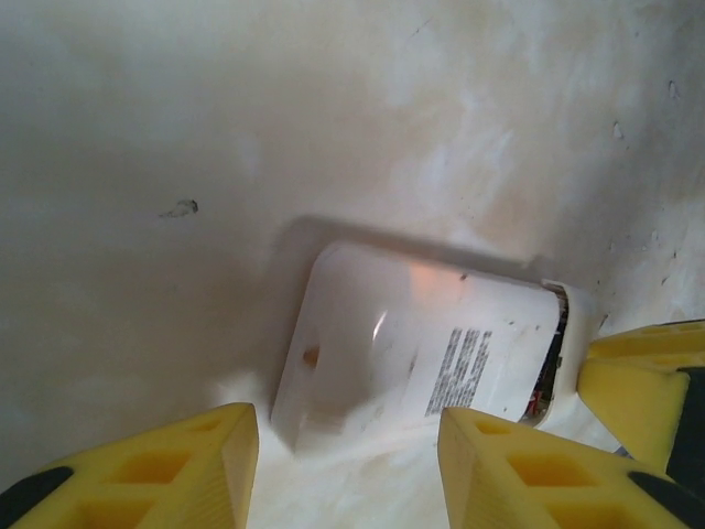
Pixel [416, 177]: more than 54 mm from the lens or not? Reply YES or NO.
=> YES
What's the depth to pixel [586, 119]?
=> Its depth is about 16.3 cm.
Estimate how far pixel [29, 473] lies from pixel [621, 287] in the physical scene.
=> The distance is about 24.7 cm.
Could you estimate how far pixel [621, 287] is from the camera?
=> Looks like 22.1 cm.
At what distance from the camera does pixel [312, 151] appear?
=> That's 9.8 cm.
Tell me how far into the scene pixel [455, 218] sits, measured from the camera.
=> Estimated at 13.2 cm.
